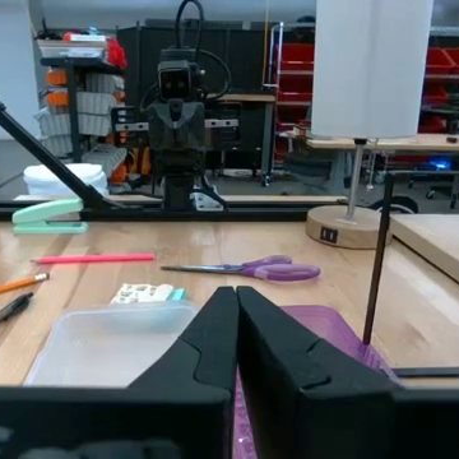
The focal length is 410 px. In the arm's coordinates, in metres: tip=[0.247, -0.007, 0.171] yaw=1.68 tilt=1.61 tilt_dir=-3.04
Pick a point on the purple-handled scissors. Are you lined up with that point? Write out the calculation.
Purple-handled scissors: at (274, 268)
Going straight down, the gripper lands: below the picture
Gap right in the picture ~ 0.099 m
Gap up in the picture ~ 0.406 m
Picture right, in the arm's axes = (cos(yaw), sin(yaw)) = (cos(1.68), sin(1.68)) = (-0.109, 0.994)
Picture up, in the arm's axes = (-sin(yaw), cos(yaw)) = (-0.994, -0.109)
Move = gap right * picture right + gap up * picture up = 0.099 * (-0.109, 0.994) + 0.406 * (-0.994, -0.109) = (-0.414, 0.054) m
Goal = tip + move = (0.247, -0.007) + (-0.414, 0.054) = (-0.167, 0.047) m
Distance to move = sqrt((-0.414)**2 + 0.054**2) = 0.418 m
Lined up (within 0.02 m)? 0.418 >= 0.02, so no
